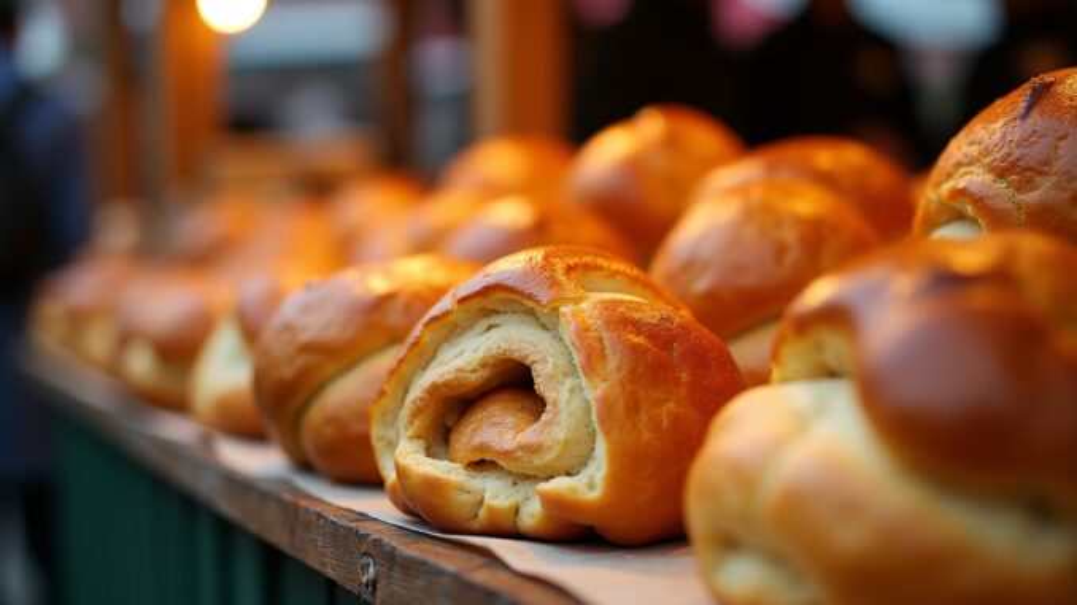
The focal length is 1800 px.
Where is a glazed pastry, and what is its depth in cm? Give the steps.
Position in the image: (550, 402)
Opposite edges: (372, 440), (731, 361)
Span in the image = √((731 - 372)² + (440 - 361)²) = 368 px
Real span ≈ 10.5 cm
Distance from the camera = focal length × real span / span in the image = 1800 × 10.5 / 368 = 51.4 cm
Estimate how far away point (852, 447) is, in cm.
40.7
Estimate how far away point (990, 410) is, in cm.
38.5
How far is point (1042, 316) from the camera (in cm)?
39.9
